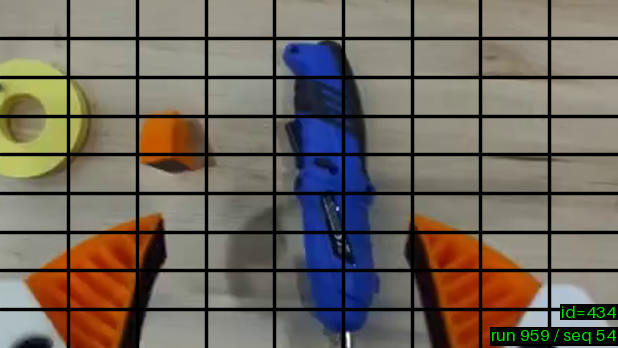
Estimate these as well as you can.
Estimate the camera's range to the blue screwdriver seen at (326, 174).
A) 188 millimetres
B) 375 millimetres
B) 375 millimetres
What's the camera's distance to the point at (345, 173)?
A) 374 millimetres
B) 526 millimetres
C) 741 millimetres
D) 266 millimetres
A) 374 millimetres
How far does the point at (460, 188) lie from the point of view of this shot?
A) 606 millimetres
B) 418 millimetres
B) 418 millimetres
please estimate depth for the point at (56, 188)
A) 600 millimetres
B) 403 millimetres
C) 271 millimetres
B) 403 millimetres
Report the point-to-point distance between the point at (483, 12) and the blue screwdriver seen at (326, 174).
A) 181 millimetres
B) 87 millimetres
A) 181 millimetres
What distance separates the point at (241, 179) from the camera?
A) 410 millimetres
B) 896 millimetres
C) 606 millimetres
A) 410 millimetres
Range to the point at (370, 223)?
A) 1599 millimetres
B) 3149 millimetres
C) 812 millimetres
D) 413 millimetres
D) 413 millimetres
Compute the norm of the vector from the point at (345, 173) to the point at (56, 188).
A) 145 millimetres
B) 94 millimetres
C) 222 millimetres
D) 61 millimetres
C) 222 millimetres
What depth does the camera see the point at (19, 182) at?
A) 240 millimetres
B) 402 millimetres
B) 402 millimetres
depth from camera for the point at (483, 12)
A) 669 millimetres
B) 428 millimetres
B) 428 millimetres
